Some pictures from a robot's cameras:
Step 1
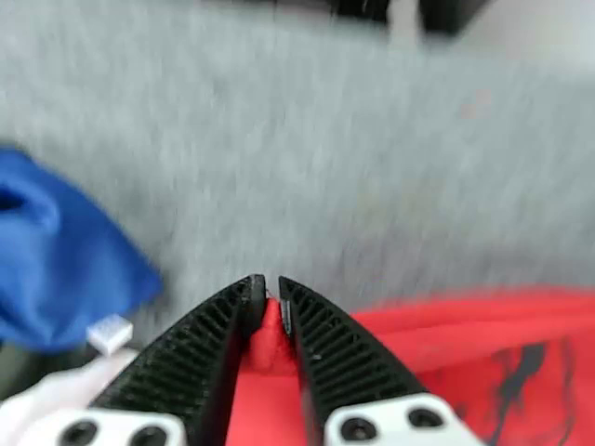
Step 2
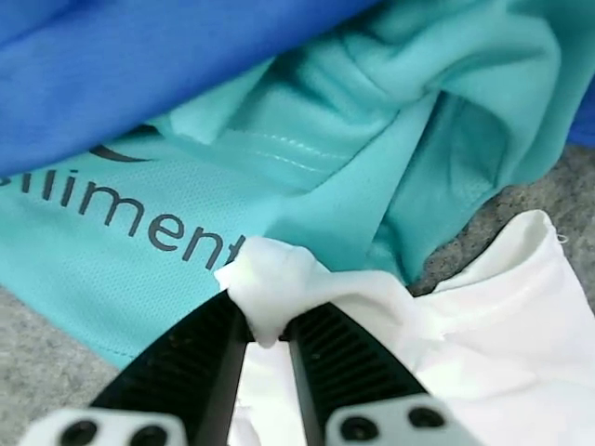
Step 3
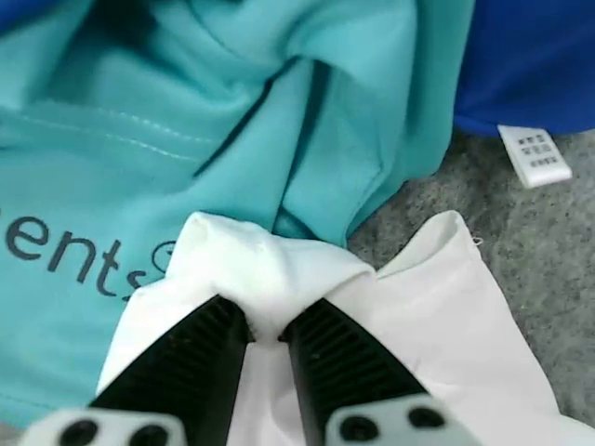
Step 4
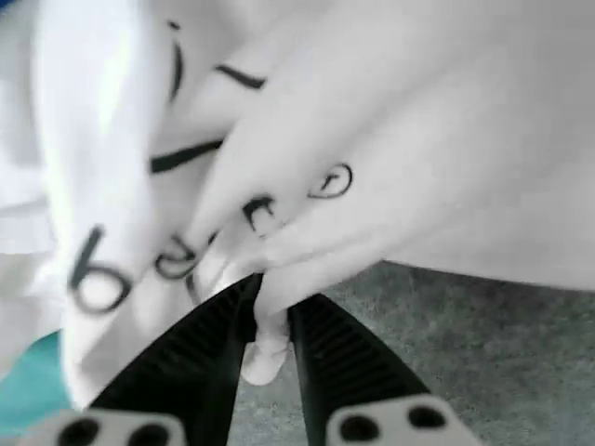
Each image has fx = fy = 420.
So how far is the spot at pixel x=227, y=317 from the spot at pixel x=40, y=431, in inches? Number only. 2.1
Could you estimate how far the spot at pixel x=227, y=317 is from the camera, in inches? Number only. 4.7
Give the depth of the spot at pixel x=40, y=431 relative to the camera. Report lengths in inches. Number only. 3.0
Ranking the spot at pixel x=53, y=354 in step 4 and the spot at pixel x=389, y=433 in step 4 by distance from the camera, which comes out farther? spot at pixel x=53, y=354 in step 4
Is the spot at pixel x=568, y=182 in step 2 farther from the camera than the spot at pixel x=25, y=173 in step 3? yes
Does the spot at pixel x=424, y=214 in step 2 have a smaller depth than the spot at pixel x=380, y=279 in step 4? yes
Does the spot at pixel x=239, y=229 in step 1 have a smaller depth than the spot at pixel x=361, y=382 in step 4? no
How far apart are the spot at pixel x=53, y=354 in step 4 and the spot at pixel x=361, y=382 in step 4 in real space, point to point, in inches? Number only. 5.8
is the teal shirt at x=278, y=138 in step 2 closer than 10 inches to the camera yes
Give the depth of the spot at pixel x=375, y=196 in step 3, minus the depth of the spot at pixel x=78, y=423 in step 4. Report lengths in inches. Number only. 1.6
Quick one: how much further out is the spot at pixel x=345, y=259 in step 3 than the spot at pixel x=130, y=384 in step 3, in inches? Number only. 1.3
